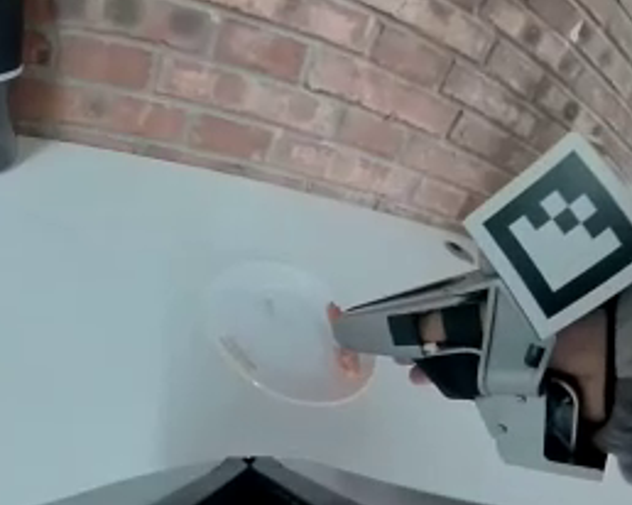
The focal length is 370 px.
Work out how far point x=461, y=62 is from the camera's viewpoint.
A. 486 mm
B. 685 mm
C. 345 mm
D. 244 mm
A
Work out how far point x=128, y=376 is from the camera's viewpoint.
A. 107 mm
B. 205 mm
B
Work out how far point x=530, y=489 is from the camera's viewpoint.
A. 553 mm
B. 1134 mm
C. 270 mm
C
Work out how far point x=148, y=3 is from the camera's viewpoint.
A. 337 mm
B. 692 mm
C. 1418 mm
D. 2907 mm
A
